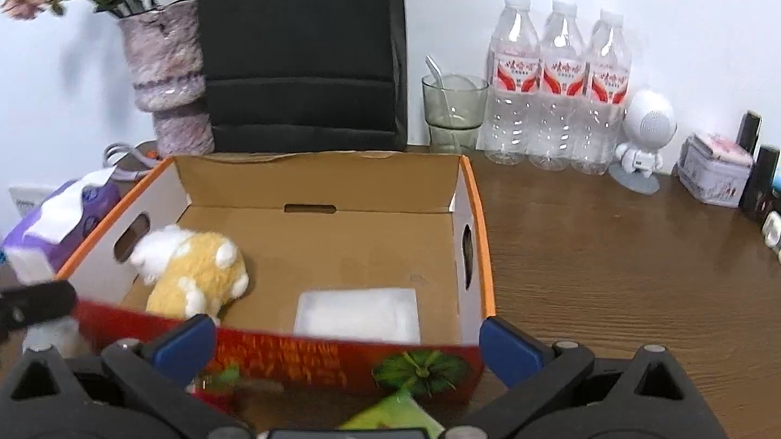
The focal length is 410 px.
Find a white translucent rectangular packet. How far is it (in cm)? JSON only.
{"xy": [358, 311], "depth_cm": 26.9}
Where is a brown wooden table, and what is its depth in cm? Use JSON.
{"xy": [593, 243], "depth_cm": 37.2}
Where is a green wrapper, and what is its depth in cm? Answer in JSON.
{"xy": [397, 415], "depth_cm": 22.6}
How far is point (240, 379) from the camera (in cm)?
27.3
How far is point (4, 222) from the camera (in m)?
1.128
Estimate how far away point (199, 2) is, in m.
0.427
